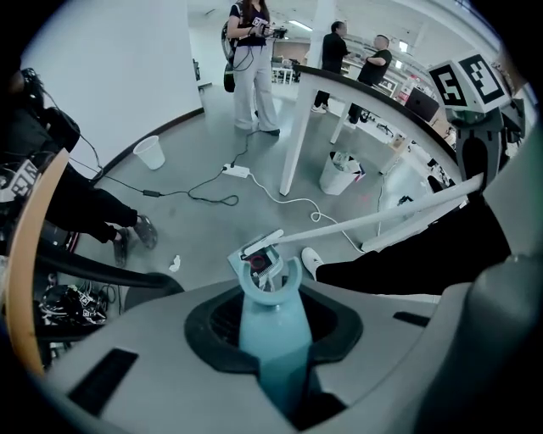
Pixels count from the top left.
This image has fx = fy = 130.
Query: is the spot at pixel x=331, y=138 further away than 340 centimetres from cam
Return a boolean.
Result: false
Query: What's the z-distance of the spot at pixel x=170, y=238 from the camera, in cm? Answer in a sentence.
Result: In this image, the depth of the spot at pixel x=170, y=238 is roughly 73.7 centimetres.
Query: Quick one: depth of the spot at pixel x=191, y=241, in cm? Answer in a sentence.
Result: The camera sees the spot at pixel x=191, y=241 at a depth of 74.5 centimetres.
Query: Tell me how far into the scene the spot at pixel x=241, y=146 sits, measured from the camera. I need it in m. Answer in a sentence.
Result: Measured from the camera, the spot at pixel x=241, y=146 is 1.246 metres away.
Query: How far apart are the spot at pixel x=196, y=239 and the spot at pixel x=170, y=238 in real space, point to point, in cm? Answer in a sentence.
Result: Measured point to point, the spot at pixel x=196, y=239 and the spot at pixel x=170, y=238 are 20.0 centimetres apart.
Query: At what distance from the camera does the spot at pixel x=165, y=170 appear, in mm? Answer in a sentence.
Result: In camera coordinates, the spot at pixel x=165, y=170 has a depth of 1023 millimetres.
